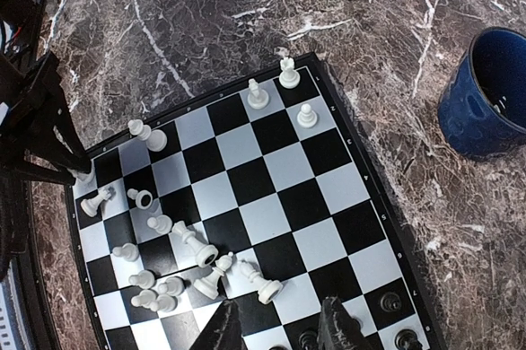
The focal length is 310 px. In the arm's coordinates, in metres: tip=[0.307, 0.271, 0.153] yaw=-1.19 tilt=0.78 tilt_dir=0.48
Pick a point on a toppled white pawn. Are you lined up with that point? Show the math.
Toppled white pawn: at (267, 288)
Where the gripper would land if lowered vertically: (297, 283)
Error right in the image ~ -0.019 m
Error up in the image ~ -0.002 m
Image right, in the arm's axes = (cos(yaw), sin(yaw)) = (cos(-1.19), sin(-1.19)) = (0.372, -0.928)
Image up, in the arm's axes = (-sin(yaw), cos(yaw)) = (0.928, 0.372)
Move = error right * image right + error up * image up = -0.019 * (0.372, -0.928) + (-0.002) * (0.928, 0.372) = (-0.009, 0.017) m
Goal = tip + move = (0.307, 0.271) + (-0.009, 0.017) = (0.298, 0.288) m
Length of the move = sqrt((-0.009)**2 + 0.017**2) = 0.019 m
Lined up (within 0.02 m)? 0.019 < 0.02, so yes
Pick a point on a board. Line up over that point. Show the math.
Board: at (285, 196)
Where the gripper would land if lowered vertically: (297, 283)
Error right in the image ~ -0.008 m
Error up in the image ~ 0.066 m
Image right, in the arm's axes = (cos(yaw), sin(yaw)) = (cos(-1.19), sin(-1.19)) = (0.372, -0.928)
Image up, in the arm's axes = (-sin(yaw), cos(yaw)) = (0.928, 0.372)
Move = error right * image right + error up * image up = -0.008 * (0.372, -0.928) + 0.066 * (0.928, 0.372) = (0.058, 0.032) m
Goal = tip + move = (0.307, 0.271) + (0.058, 0.032) = (0.365, 0.303) m
Length of the move = sqrt(0.058**2 + 0.032**2) = 0.066 m
Lined up before moving (within 0.02 m)? 0.066 >= 0.02, so no
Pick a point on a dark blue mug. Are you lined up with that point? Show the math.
Dark blue mug: at (504, 101)
Where the gripper would land if lowered vertically: (297, 283)
Error right in the image ~ 0.192 m
Error up in the image ~ 0.138 m
Image right, in the arm's axes = (cos(yaw), sin(yaw)) = (cos(-1.19), sin(-1.19)) = (0.372, -0.928)
Image up, in the arm's axes = (-sin(yaw), cos(yaw)) = (0.928, 0.372)
Move = error right * image right + error up * image up = 0.192 * (0.372, -0.928) + 0.138 * (0.928, 0.372) = (0.199, -0.127) m
Goal = tip + move = (0.307, 0.271) + (0.199, -0.127) = (0.506, 0.144) m
Length of the move = sqrt(0.199**2 + (-0.127)**2) = 0.236 m
Lined up (within 0.02 m)? 0.236 >= 0.02, so no
